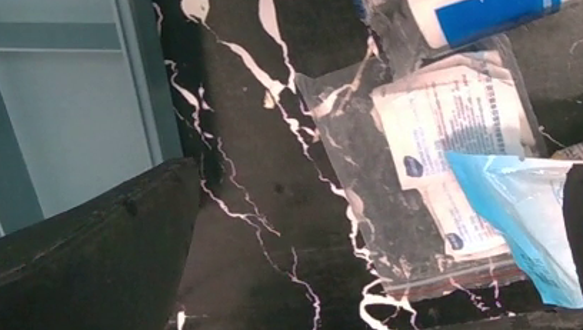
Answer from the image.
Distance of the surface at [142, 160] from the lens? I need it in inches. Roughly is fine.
11
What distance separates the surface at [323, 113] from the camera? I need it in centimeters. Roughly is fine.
25
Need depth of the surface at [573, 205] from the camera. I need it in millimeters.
137
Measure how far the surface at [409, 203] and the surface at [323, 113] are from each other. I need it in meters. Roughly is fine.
0.05
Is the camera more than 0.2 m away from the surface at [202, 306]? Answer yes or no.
Yes
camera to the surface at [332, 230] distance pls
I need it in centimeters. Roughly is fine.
28
